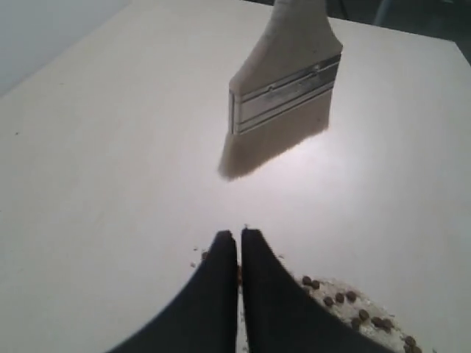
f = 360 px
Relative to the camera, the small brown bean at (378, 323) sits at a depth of 11.6 inches.
